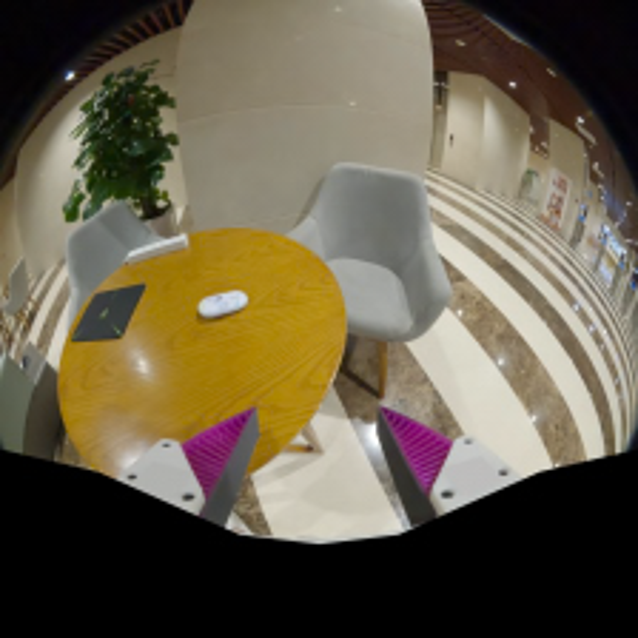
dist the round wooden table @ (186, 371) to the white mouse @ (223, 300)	6.7 inches
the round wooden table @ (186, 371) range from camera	15.7 inches
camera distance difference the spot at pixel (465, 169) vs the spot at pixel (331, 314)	176.2 inches
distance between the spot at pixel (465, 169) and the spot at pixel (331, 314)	284.4 inches
